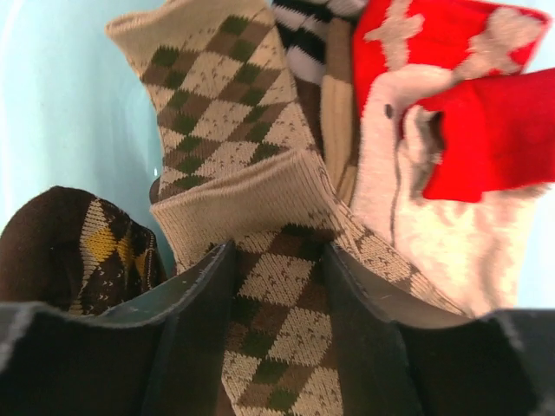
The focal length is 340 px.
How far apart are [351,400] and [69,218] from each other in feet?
0.403

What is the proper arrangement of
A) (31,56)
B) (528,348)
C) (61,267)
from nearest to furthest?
(528,348), (61,267), (31,56)

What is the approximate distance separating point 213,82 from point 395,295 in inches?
5.15

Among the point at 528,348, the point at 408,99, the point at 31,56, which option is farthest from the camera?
the point at 31,56

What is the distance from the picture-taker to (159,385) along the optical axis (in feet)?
0.206

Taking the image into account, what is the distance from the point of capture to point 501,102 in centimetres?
14.5

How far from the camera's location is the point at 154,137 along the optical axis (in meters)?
0.190

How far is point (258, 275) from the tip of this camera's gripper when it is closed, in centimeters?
1.5

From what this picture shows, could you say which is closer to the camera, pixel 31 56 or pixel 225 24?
pixel 225 24

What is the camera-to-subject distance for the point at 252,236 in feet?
0.478

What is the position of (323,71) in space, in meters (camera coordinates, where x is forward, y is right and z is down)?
(0.162, 0.020, -0.066)

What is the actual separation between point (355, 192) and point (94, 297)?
0.404 ft

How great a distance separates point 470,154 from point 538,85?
1.57 inches

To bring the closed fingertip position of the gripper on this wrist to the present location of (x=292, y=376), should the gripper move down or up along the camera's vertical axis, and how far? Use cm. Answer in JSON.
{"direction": "down", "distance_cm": 4.9}

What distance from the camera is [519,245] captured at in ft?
0.525

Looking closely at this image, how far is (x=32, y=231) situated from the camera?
0.397 ft

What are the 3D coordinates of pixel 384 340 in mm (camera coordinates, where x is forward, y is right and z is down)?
(62, 19, 24)

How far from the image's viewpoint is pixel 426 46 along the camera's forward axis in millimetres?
150

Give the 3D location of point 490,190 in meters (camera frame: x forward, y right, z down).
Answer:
(0.154, 0.096, -0.009)

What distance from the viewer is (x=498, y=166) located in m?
0.148

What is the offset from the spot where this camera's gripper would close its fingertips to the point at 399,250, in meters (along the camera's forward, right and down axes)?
(0.009, 0.056, 0.002)

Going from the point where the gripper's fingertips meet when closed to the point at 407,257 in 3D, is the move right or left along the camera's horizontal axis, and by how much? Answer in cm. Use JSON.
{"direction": "right", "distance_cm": 6.1}

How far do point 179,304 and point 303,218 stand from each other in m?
0.071

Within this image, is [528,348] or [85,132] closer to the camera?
[528,348]

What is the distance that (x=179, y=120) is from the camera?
0.546 ft

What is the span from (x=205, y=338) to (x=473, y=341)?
0.073m

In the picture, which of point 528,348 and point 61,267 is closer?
point 528,348
